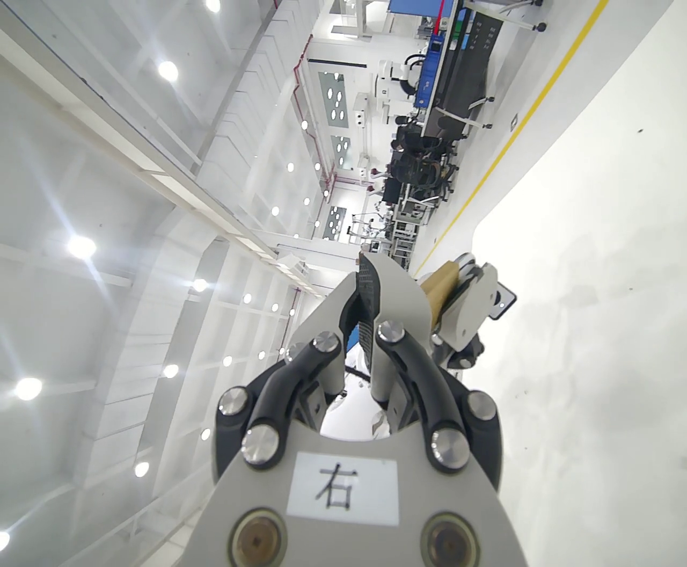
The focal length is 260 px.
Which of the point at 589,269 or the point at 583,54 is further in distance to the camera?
the point at 583,54

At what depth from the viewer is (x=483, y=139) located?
2.789 metres

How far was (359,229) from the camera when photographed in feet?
20.901

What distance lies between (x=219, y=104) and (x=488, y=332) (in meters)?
4.586

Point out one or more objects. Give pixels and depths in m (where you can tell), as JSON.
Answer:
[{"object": "lock", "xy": [440, 288], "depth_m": 0.155}, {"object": "key", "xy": [349, 334]}]

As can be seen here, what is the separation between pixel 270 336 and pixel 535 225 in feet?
21.458

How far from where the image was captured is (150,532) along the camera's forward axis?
11.659 feet

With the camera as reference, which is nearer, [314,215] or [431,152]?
[431,152]

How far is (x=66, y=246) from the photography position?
7.450ft

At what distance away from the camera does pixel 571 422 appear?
0.237m

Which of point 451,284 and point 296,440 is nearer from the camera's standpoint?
point 296,440

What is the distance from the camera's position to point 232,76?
369.3cm

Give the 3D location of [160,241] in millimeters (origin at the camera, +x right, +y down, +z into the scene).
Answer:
(-2355, -356, 3165)

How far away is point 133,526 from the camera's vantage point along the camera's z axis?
10.766ft

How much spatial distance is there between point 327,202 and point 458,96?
431.6 centimetres

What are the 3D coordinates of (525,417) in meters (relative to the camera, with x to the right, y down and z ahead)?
(0.227, 0.188, 0.313)

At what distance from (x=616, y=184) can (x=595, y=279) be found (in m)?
0.093

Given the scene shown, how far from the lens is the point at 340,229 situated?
6.432m
